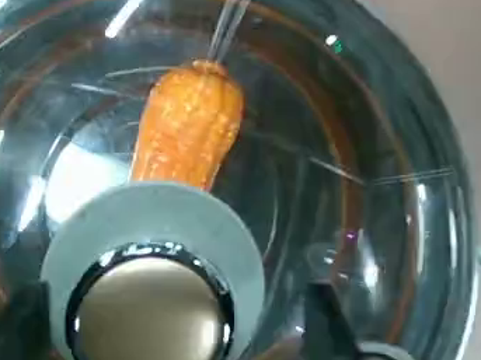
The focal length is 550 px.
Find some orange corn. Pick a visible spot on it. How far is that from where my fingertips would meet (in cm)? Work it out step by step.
Where the fingertips would meet: pixel (179, 303), depth ≈ 15.6 cm
Orange corn: pixel (185, 126), depth ≈ 23.8 cm
Ahead = object depth − fingertip depth = 23.8 − 15.6 = 8.2 cm
Right of the fingertips ≈ -0.2 cm
Down from the fingertips ≈ -5.1 cm
Straight-line distance = √(ahead² + right² + down²) = √(8.2² + (-0.2)² + (-5.1)²) = 9.7 cm
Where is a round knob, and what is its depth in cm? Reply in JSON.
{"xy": [147, 322], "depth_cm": 13.9}
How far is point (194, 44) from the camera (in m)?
0.236
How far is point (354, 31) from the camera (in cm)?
21.0
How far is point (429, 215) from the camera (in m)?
0.214
